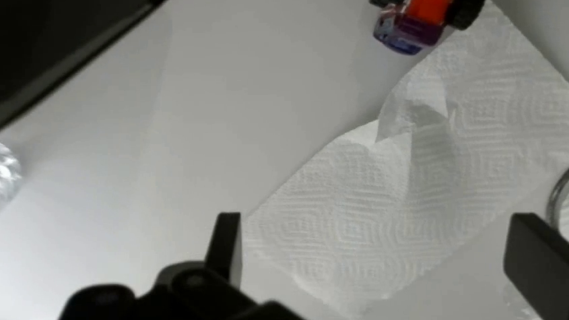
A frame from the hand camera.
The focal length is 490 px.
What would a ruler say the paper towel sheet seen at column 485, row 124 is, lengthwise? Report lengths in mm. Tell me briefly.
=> My estimate is 283 mm.
